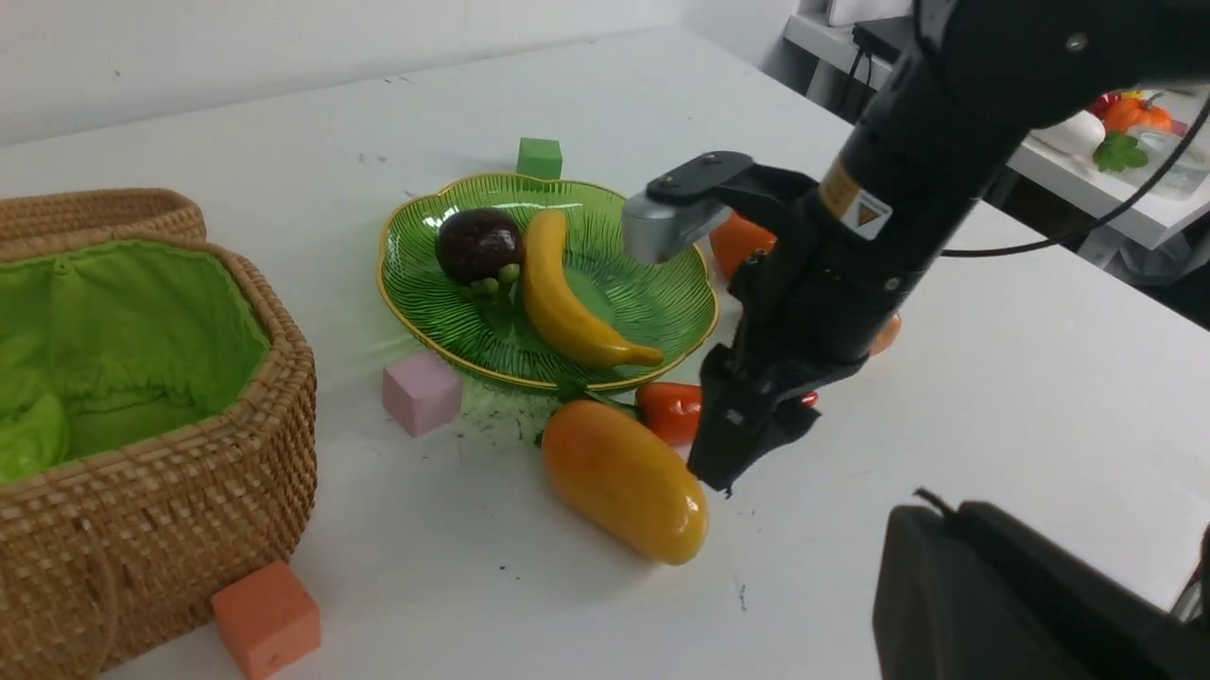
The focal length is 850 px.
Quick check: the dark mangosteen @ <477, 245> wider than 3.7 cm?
yes

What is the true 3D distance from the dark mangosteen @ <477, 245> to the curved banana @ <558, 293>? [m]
0.07 m

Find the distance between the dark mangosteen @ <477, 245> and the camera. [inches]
23 in

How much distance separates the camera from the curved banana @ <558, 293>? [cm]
58 cm

